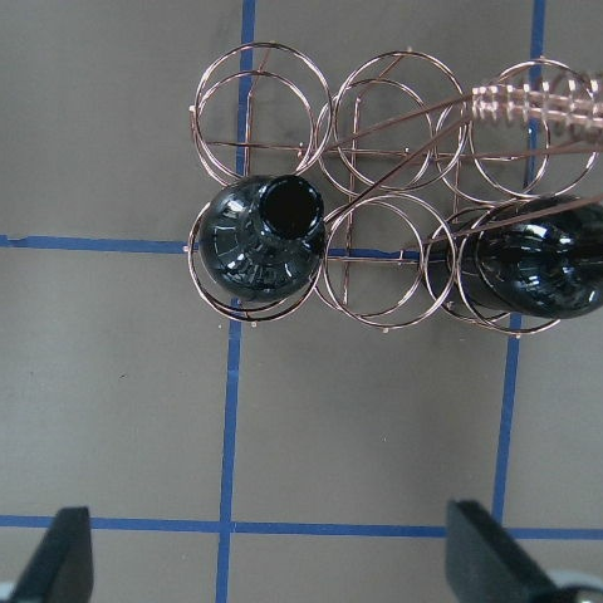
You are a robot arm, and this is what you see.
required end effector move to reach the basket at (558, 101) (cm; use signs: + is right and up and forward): (+8.2, +11.4, +1.2)
